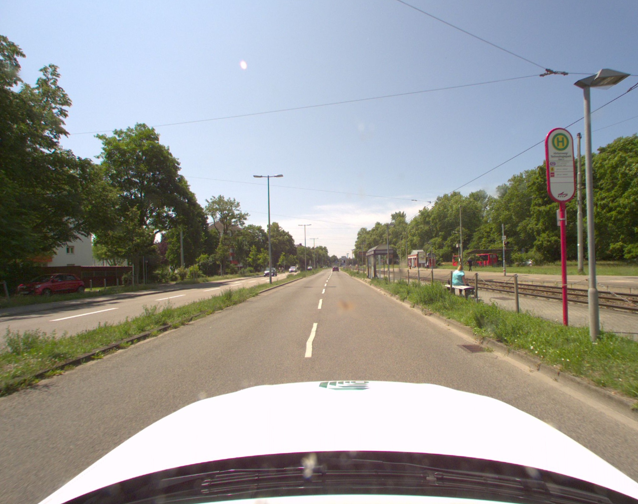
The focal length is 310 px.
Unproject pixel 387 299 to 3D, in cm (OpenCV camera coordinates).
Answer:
(297, 203, 1283)

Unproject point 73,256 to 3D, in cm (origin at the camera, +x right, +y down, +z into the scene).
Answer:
(-3588, 76, 4773)

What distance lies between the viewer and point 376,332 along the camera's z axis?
22.5 ft

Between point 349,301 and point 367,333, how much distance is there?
5.94 meters

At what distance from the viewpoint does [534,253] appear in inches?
1601

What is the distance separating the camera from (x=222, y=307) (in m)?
11.4

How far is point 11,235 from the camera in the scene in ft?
53.7

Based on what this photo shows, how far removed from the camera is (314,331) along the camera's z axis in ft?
23.1

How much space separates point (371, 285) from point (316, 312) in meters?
13.0

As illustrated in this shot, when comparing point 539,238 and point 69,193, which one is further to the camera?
point 539,238

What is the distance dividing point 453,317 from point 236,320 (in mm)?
5900

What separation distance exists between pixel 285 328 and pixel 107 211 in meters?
25.5

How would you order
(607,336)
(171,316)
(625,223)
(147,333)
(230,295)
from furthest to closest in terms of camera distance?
1. (625,223)
2. (230,295)
3. (171,316)
4. (147,333)
5. (607,336)

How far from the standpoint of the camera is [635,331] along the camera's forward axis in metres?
4.88

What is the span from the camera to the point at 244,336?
6744 millimetres

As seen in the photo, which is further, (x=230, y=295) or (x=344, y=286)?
(x=344, y=286)

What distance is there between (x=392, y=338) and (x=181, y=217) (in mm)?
35107

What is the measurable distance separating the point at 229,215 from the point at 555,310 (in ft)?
199

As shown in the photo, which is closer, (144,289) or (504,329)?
(504,329)

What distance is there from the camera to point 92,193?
939 inches

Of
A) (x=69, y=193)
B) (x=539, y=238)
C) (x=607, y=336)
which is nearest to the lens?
(x=607, y=336)

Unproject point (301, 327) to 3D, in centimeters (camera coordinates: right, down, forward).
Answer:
(-40, 185, 755)

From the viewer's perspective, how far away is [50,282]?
21.1 meters
